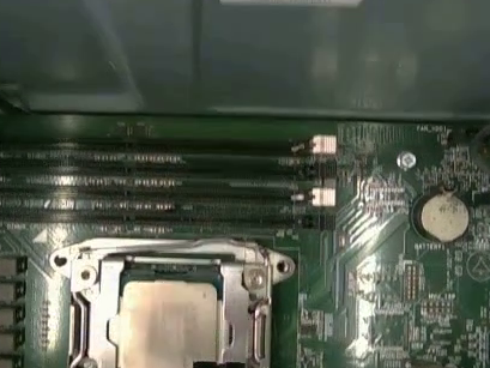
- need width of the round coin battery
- approximately 2.1 cm
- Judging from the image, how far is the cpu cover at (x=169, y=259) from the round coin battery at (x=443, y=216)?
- approximately 11.5 cm
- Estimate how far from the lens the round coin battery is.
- approximately 19.5 cm
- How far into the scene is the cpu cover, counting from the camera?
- approximately 19.7 cm
